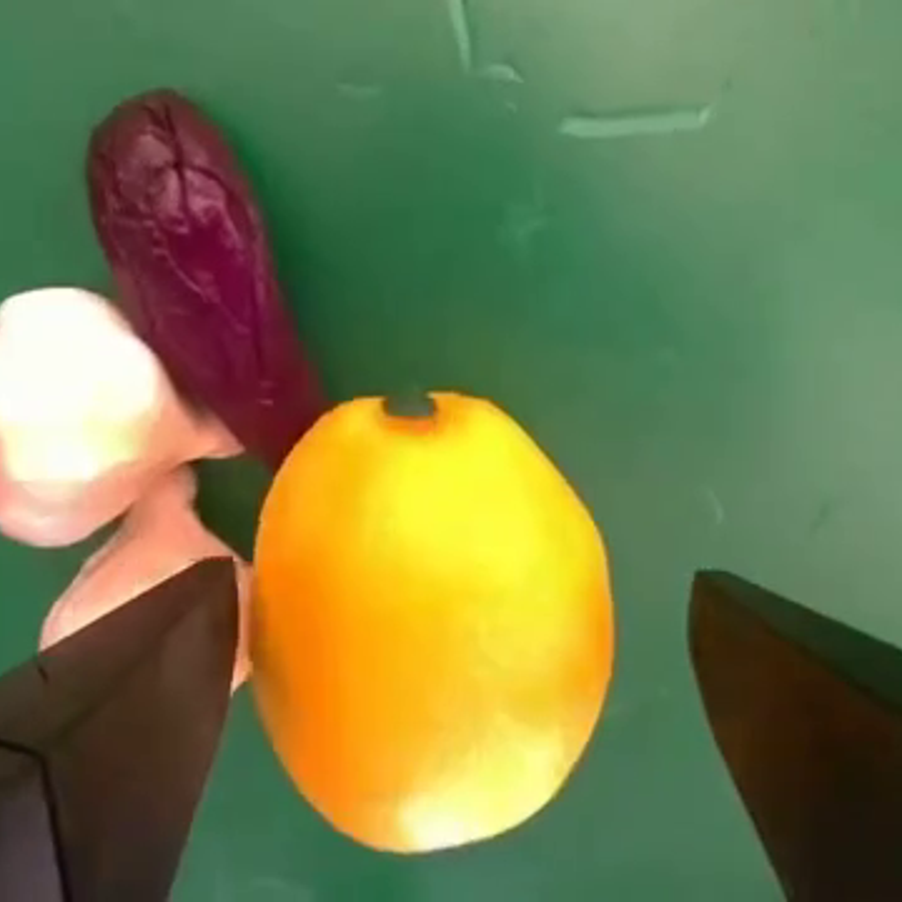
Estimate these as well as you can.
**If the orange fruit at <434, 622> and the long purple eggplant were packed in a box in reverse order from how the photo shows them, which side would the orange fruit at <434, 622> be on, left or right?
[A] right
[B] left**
[B]

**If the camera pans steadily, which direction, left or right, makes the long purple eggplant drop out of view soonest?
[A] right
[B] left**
[A]

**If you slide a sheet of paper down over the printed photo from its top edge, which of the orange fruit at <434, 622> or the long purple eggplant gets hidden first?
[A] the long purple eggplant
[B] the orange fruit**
[A]

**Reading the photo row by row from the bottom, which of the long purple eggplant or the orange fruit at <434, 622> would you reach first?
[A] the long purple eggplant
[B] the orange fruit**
[B]

